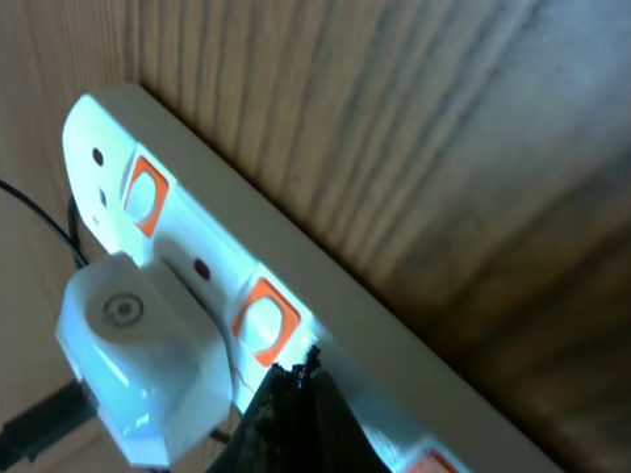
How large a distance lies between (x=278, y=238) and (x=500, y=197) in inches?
2.24

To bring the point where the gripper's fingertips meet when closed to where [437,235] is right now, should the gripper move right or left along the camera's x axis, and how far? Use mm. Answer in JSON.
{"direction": "right", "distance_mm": 27}

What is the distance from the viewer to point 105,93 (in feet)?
0.447

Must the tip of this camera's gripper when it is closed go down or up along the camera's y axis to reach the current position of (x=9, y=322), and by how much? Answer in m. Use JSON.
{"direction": "down", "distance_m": 0.086}

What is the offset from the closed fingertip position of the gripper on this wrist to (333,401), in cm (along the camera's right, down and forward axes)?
(0.5, -0.5, -2.0)

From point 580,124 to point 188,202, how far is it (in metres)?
0.091

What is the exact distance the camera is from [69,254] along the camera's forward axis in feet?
1.143

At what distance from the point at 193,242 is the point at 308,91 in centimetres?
5.2

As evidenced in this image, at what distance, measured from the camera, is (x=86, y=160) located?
142 mm

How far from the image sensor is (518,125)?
6.7 centimetres

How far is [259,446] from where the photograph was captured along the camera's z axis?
0.060 m

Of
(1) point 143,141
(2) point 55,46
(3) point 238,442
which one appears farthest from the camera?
(2) point 55,46

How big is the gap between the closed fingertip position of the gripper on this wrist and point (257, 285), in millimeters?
28

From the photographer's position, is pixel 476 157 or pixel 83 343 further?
pixel 83 343

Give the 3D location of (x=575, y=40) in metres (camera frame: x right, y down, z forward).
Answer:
(0.035, -0.027, 0.058)

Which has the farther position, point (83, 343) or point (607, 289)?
point (83, 343)

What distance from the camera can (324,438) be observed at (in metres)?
0.062

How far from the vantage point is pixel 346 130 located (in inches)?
3.62

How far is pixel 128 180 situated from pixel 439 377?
104mm

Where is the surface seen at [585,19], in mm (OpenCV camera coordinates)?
(35, -29, 56)

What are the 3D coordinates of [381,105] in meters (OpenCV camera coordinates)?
(0.013, -0.026, 0.083)

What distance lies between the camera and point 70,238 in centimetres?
31.2

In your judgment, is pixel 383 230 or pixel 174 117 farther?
pixel 174 117

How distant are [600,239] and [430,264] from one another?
3.3 centimetres

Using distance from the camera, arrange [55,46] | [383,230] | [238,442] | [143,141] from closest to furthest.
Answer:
1. [238,442]
2. [383,230]
3. [143,141]
4. [55,46]

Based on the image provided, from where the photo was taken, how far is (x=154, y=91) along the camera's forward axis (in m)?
0.142
